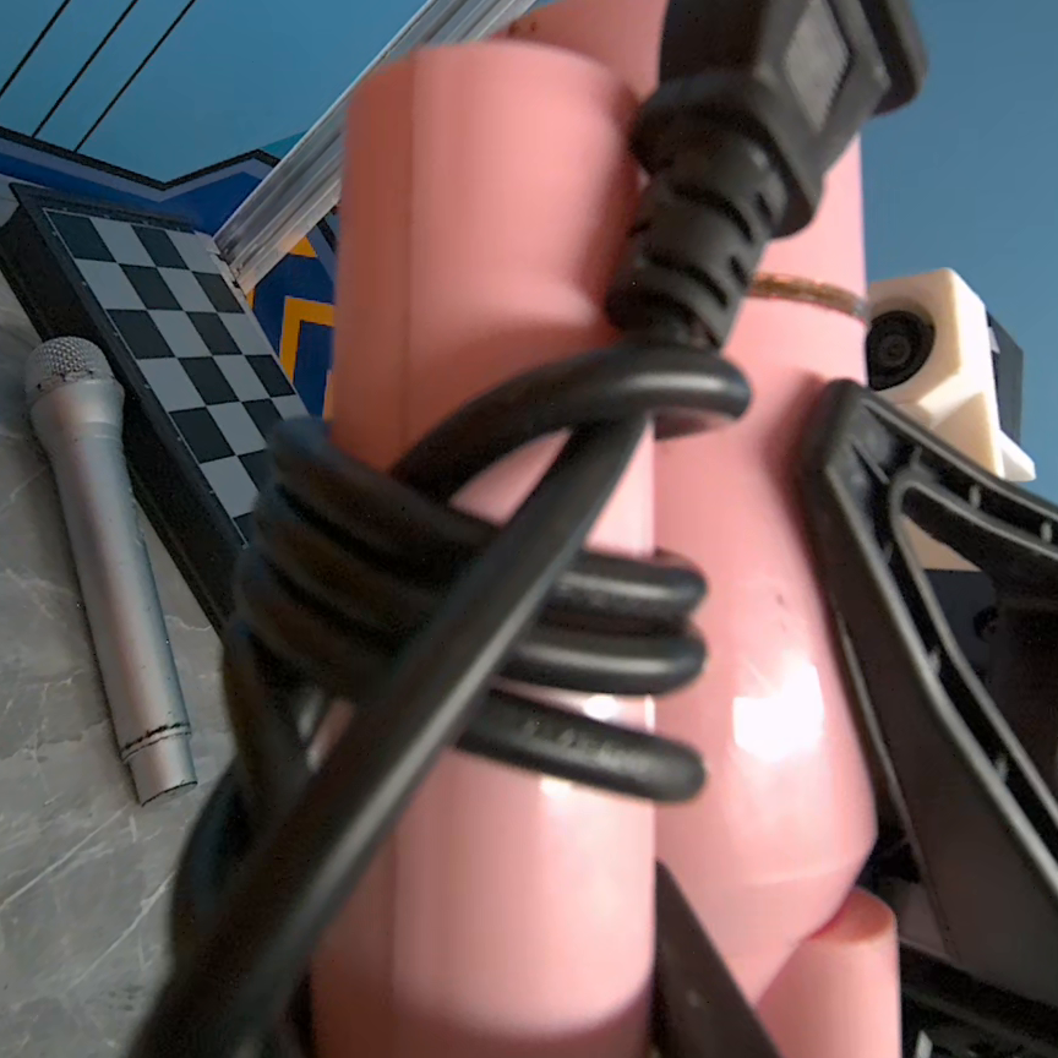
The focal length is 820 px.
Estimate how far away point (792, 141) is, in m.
0.07
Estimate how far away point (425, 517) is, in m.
0.07
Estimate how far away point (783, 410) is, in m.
0.10
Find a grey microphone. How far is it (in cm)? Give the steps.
Pixel: (71, 383)
Opposite edges: (63, 337), (154, 797)
Apparent span = sqrt((154 - 63)**2 + (797 - 337)**2) = 469 px
True span ~ 22.7 cm
Depth = focal length * true span / apparent span = 820 * 22.7 / 469 = 39.7 cm
